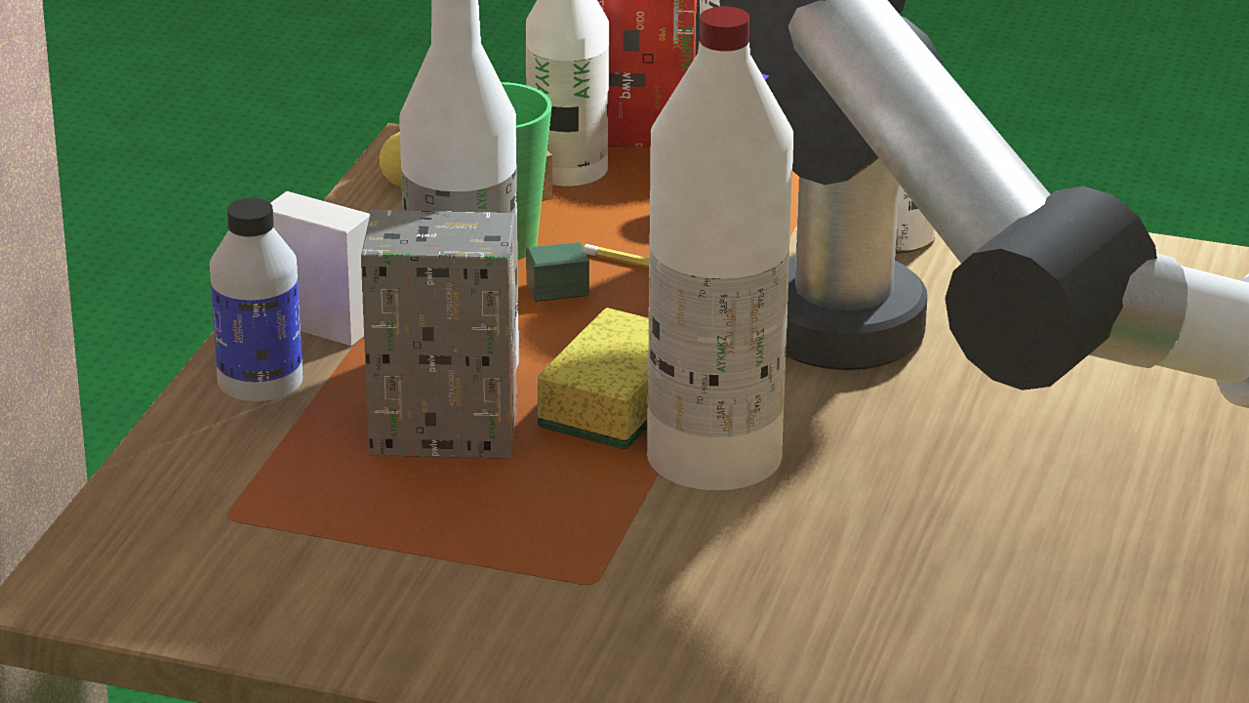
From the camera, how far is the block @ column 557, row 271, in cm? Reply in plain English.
225 centimetres, roughly.
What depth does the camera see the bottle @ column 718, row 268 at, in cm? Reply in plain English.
Roughly 196 centimetres from the viewpoint.
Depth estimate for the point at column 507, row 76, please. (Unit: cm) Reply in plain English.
That's 457 centimetres.
